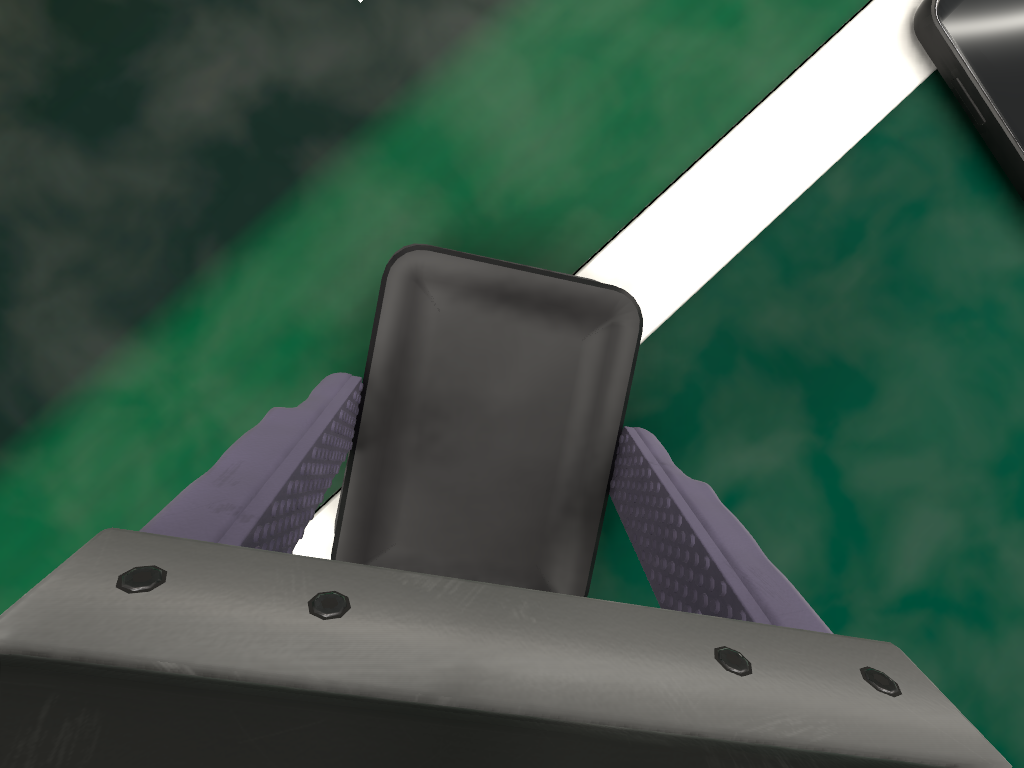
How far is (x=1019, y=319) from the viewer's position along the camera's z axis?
23.3 centimetres

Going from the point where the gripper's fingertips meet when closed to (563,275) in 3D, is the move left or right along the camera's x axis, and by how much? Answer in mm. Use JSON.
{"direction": "right", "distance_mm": 25}

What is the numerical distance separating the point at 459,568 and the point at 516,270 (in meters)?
0.101

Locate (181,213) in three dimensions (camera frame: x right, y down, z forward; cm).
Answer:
(-13.2, -6.8, 21.8)

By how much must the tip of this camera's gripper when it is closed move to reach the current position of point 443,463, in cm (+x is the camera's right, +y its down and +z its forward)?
(-1.5, 0.9, -0.5)

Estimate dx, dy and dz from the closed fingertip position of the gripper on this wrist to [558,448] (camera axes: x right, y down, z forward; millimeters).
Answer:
(23, 5, -1)

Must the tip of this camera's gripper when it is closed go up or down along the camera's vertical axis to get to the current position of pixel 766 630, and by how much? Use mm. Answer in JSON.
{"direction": "down", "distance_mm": 18}

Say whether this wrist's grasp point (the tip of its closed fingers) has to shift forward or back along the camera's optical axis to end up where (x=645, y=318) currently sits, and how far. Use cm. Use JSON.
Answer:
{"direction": "forward", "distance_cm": 3.9}

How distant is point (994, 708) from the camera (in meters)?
0.234

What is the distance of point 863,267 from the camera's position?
23.0 centimetres

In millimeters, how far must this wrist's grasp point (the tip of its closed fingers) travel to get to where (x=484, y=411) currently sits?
9

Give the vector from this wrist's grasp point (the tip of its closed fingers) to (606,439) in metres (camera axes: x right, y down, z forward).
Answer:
(0.039, 0.002, -0.001)

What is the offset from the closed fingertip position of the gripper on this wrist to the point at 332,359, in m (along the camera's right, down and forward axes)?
(-0.065, -0.027, 0.036)

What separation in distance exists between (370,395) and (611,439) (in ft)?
0.265

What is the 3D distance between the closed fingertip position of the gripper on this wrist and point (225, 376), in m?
0.115

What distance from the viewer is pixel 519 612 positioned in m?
0.069

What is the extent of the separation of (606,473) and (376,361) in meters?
0.085

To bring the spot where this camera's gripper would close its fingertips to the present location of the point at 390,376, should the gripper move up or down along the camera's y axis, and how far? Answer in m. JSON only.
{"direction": "up", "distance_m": 0.019}

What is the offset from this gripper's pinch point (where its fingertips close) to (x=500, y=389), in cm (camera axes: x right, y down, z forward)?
(0.4, -1.5, -0.4)

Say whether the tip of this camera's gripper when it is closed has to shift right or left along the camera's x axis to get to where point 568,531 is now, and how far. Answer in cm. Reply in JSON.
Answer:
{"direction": "right", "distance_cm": 2.7}
